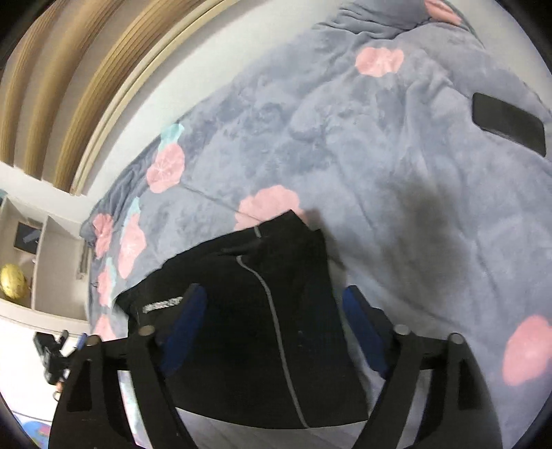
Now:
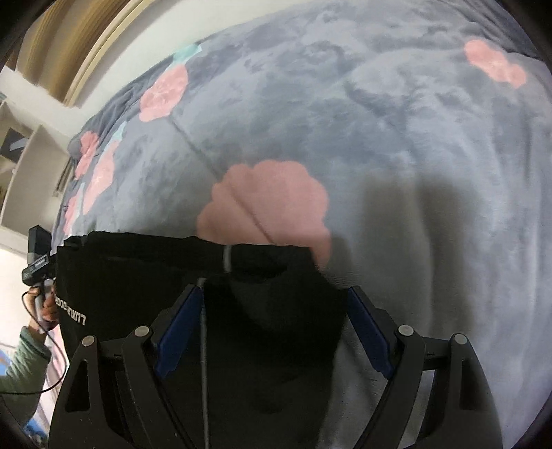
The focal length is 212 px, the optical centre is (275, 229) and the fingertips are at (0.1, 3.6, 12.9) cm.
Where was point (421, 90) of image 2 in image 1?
[329, 117]
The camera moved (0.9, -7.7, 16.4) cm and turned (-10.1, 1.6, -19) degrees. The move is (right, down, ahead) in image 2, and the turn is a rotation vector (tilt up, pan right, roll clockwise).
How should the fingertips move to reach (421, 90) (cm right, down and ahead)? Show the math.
In image 1: (329, 117)
Lens distortion: too large to triangulate
Estimated depth ~ 15.6 cm
Right of the camera ~ 16.3 cm
Down from the camera ~ -15.5 cm
From the fingertips = (right, down, depth) - fingertips = (16.3, -15.5, 15.6) - (0.1, 3.6, 12.9) = (16.2, -19.1, 2.7) cm
Would closing now pinch that exact spot? no
